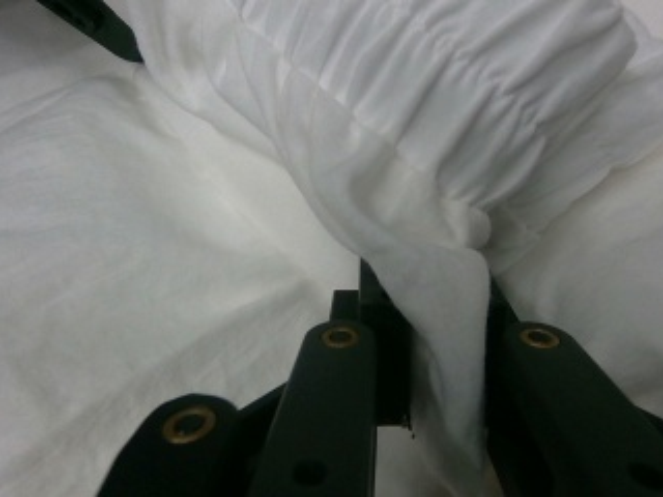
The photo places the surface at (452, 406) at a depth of 72 millimetres.
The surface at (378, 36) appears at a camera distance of 89 millimetres.
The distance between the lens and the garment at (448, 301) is 77 millimetres.
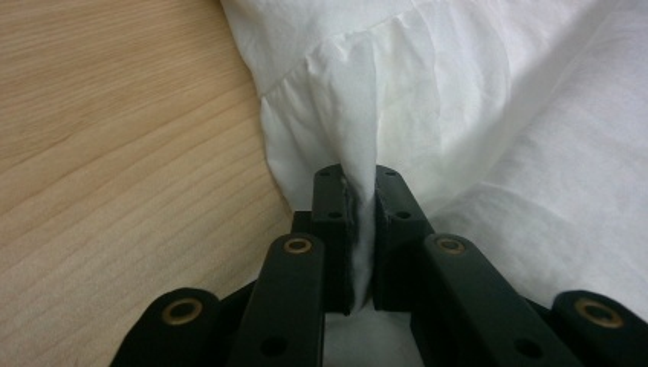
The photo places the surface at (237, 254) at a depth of 109 millimetres.
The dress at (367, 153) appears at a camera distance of 94 millimetres.
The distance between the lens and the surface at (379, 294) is 79 millimetres.
